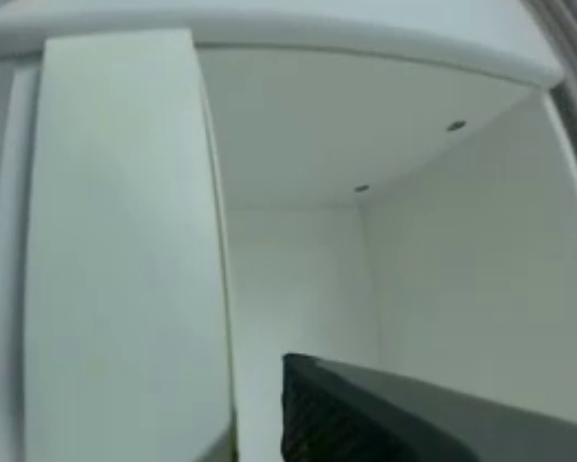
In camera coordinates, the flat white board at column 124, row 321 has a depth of 3.2 inches.
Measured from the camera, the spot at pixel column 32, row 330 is 3.2 inches away.
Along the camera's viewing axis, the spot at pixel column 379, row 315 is 15.1 inches out.
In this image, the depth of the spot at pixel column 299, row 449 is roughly 3.3 inches.
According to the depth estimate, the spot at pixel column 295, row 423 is 3.4 inches from the camera.
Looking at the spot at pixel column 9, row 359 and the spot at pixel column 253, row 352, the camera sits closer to the spot at pixel column 9, row 359.
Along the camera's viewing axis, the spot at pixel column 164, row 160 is 3.7 inches out.
